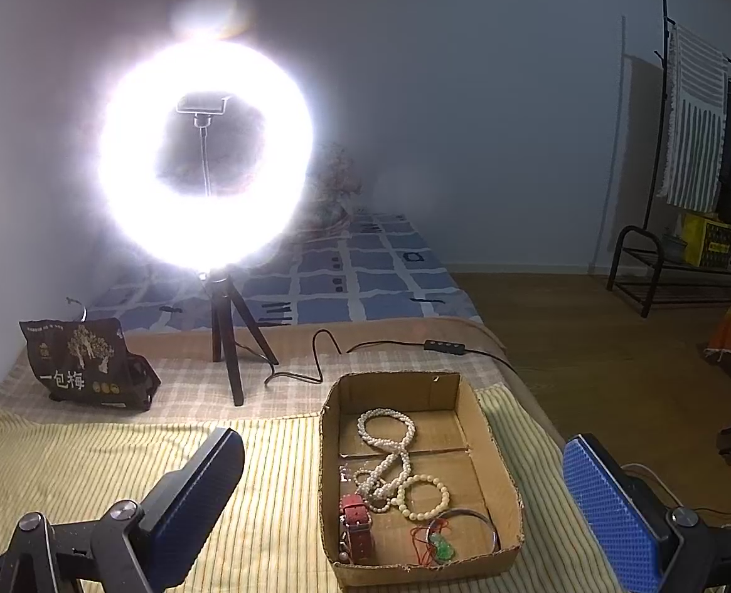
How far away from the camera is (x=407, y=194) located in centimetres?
176.2

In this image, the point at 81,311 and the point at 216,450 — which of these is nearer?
the point at 216,450

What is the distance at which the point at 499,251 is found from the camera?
191.5 cm

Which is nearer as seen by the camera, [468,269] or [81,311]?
[81,311]

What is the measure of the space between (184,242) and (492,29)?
5.630 ft

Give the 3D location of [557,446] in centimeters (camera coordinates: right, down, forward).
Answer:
(23.8, 18.8, 41.4)

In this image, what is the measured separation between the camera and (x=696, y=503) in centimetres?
56.3

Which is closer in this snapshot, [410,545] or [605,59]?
[410,545]

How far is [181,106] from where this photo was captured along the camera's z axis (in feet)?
1.290

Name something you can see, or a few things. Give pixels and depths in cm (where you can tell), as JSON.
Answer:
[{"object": "red watch strap", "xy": [354, 528], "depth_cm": 28.0}, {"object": "shallow cardboard box", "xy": [429, 569], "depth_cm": 24.0}, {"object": "thin silver bangle", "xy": [473, 525]}, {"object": "long pearl necklace", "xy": [388, 447]}, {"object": "cream bead bracelet", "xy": [426, 500]}, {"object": "clothes rack", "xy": [711, 152], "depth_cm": 126.3}]

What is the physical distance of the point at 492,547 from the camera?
11.65 inches

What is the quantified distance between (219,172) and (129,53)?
1.032 m

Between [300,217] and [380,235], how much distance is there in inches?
12.00

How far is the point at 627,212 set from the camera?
1823 mm

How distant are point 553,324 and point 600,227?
2.873 feet

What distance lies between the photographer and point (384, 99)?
61.65 inches

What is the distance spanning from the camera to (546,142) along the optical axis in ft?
5.468

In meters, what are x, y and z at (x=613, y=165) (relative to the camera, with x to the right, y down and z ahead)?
(1.338, -0.749, 1.711)
